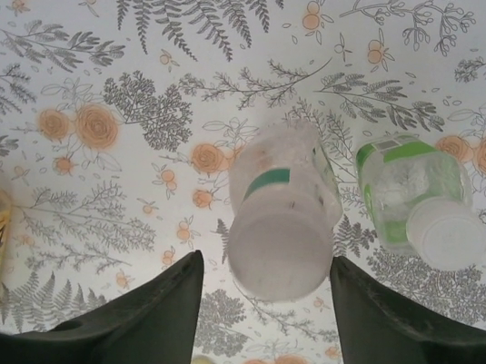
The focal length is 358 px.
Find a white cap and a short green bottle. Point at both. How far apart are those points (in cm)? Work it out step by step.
White cap: at (446, 234), depth ~ 16.8 cm
Short green bottle: at (405, 192), depth ~ 19.8 cm
Difference in the image plane ~ 2.3 cm
Depth difference = 19.8 - 16.8 = 3.0 cm
Distance = sqrt(difference in the image plane**2 + depth difference**2) = sqrt(2.3**2 + 3.0**2) = 3.8 cm
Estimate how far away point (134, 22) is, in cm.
29.4
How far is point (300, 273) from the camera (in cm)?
13.6
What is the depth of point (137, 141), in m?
0.330
